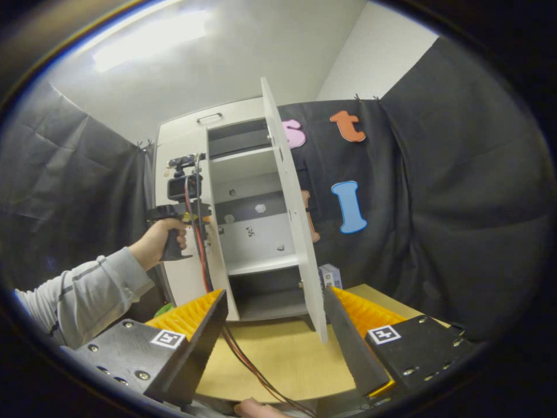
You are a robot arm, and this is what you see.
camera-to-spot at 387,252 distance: 28.3 in
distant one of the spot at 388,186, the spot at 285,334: the spot at 388,186
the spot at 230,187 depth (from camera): 29.8 in
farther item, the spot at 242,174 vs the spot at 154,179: the spot at 242,174
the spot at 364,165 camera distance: 30.4 in
